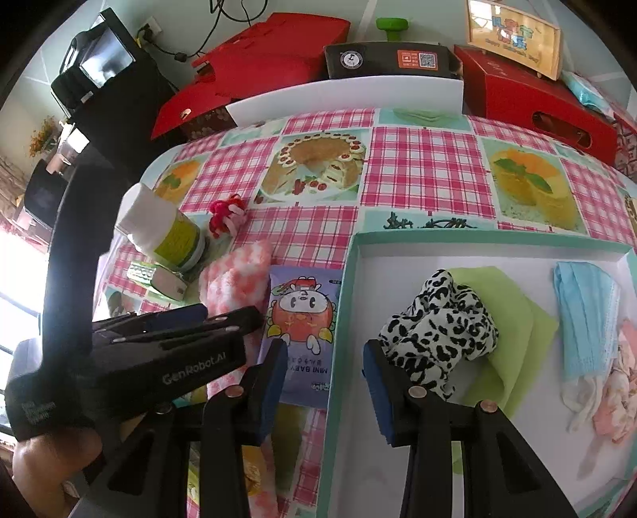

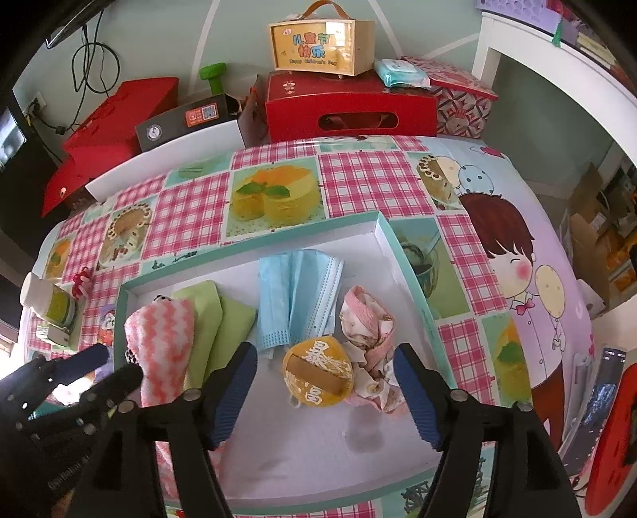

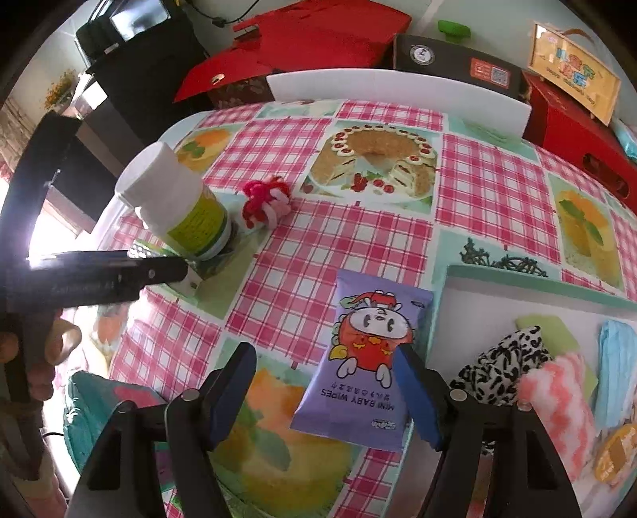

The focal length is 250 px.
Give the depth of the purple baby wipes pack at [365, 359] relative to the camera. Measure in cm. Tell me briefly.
About 12.4 cm from the camera.
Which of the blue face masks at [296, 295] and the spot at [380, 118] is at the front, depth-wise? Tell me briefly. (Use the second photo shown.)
Looks like the blue face masks at [296, 295].
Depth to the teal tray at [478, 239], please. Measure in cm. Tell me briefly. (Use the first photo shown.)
It's about 14.2 cm away.
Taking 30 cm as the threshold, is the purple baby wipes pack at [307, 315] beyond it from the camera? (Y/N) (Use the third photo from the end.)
N
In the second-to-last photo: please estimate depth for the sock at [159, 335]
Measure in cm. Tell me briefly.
The depth is 14.9 cm.
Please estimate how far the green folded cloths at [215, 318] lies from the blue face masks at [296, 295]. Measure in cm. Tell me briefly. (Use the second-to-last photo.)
Approximately 7.4 cm.
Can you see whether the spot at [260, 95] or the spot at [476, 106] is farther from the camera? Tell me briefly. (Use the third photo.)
That's the spot at [260, 95].
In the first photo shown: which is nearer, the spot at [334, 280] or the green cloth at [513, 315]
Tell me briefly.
The green cloth at [513, 315], by the look of it.
